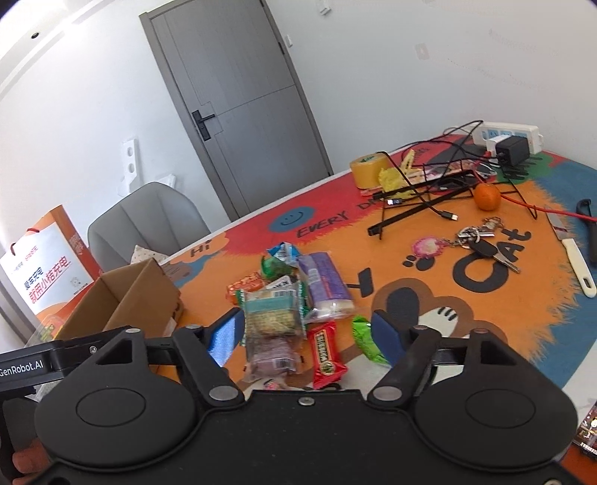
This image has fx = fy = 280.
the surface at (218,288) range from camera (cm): 42.6
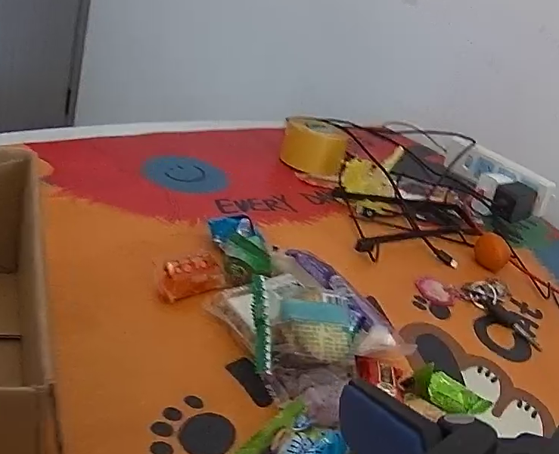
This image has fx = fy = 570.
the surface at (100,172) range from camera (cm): 54.8
